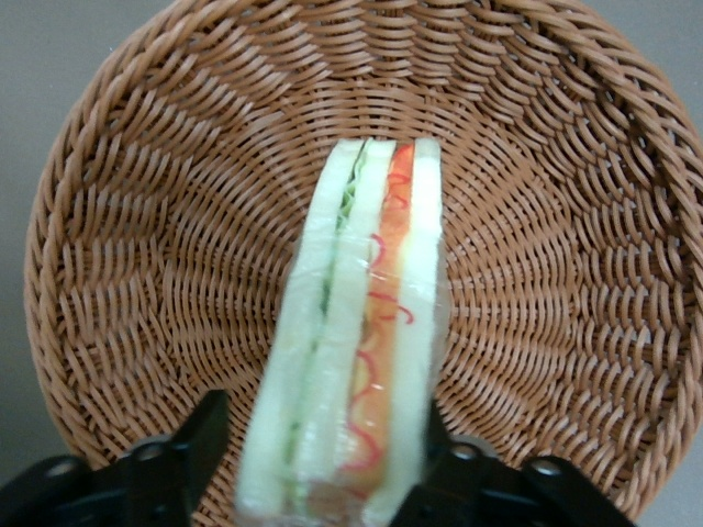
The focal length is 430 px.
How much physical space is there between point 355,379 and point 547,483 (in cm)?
5.5

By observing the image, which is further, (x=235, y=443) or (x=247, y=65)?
(x=235, y=443)

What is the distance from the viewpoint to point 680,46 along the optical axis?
21.2 centimetres

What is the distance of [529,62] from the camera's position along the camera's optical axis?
171mm

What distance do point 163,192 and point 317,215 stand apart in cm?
9.7

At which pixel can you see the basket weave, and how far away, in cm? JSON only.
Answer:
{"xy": [143, 275], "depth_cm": 21.9}

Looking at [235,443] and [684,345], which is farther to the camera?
[235,443]

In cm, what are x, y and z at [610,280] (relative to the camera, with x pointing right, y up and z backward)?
(12.1, -0.5, -20.1)

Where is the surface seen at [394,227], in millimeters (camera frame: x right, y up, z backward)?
(15, 15, -153)

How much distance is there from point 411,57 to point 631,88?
0.089m

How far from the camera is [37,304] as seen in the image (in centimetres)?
18.5

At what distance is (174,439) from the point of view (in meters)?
0.119

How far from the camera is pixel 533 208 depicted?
20.6 cm

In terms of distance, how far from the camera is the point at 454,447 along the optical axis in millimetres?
113

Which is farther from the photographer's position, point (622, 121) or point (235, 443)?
point (235, 443)

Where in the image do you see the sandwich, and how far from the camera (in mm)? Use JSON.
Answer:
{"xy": [368, 317], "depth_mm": 134}

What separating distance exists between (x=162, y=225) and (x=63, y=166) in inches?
2.04

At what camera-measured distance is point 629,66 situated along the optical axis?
15.8 centimetres

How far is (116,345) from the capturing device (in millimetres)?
209
